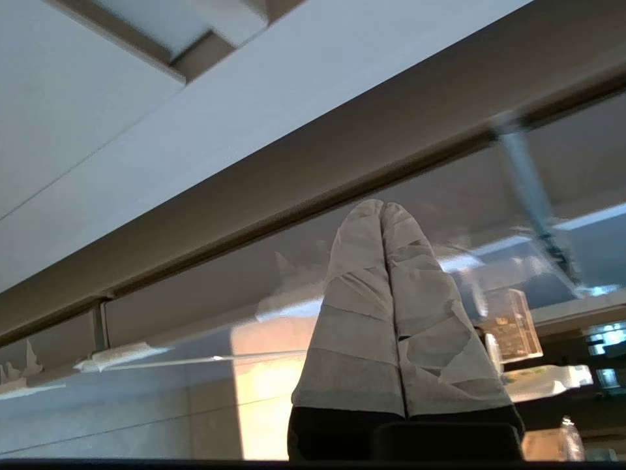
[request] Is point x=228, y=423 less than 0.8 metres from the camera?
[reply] no
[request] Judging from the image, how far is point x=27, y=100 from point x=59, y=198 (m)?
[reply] 0.105 metres
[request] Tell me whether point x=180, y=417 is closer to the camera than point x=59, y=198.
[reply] no
